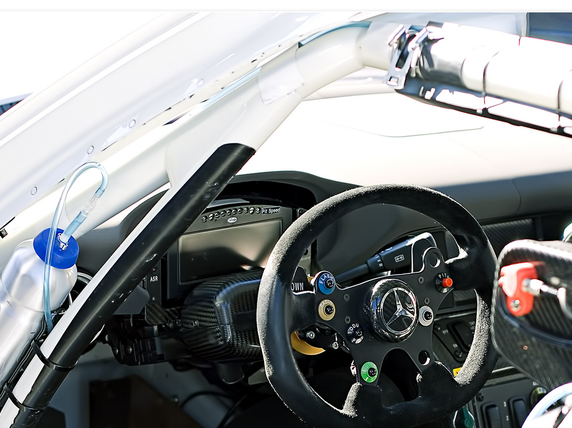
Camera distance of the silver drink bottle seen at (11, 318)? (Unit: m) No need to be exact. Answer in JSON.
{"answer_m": 1.72}
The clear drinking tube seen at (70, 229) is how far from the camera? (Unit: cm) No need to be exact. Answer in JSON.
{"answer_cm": 172}
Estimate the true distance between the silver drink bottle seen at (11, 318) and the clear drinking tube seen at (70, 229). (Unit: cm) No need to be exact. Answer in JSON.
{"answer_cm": 13}
